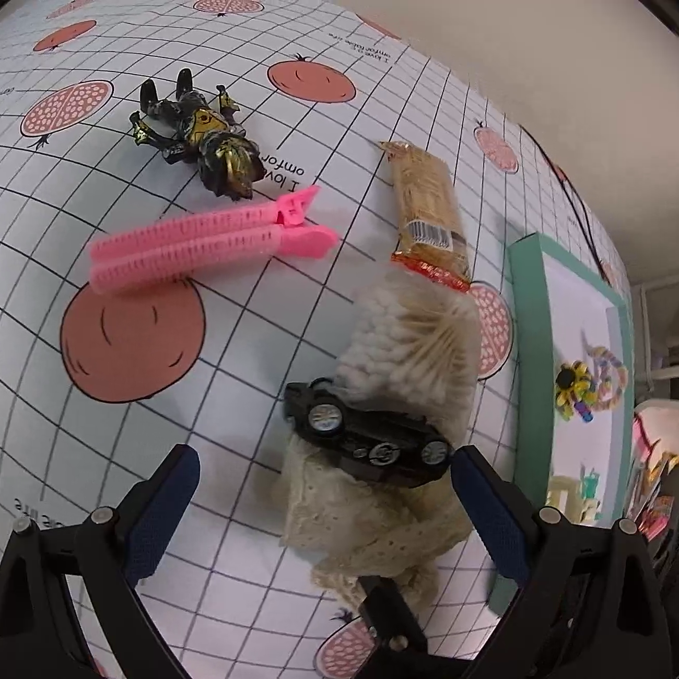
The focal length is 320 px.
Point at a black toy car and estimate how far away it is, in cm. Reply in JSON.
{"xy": [367, 439], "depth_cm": 10.7}
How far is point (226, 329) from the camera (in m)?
0.134
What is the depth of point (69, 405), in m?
0.105
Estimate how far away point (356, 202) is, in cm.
16.6
